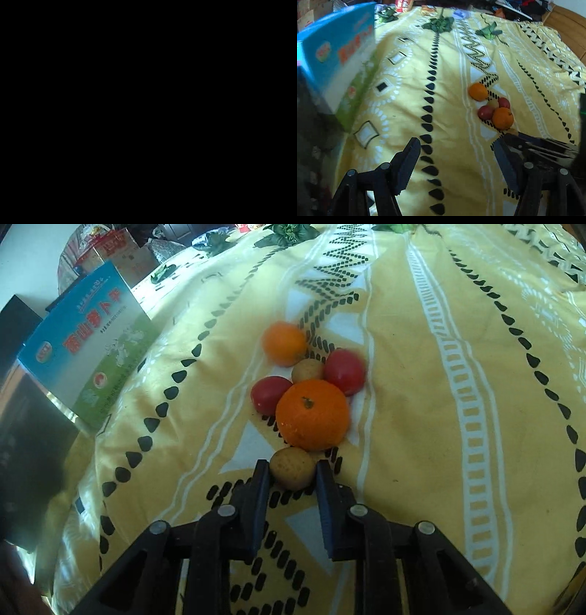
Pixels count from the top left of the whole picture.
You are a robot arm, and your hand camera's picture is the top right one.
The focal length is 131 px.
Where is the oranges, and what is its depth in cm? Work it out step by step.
Position in the image: (477, 92)
Edge pixels: (472, 84), (484, 100)
Apparent size = √((484 - 472)² + (100 - 84)²) = 20 px
Physical size ≈ 4.0 cm
Distance = focal length · physical size / apparent size = 131 · 4.0 / 20 = 26.2 cm
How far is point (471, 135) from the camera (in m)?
0.192
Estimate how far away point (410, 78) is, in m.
0.228
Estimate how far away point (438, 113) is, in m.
0.201
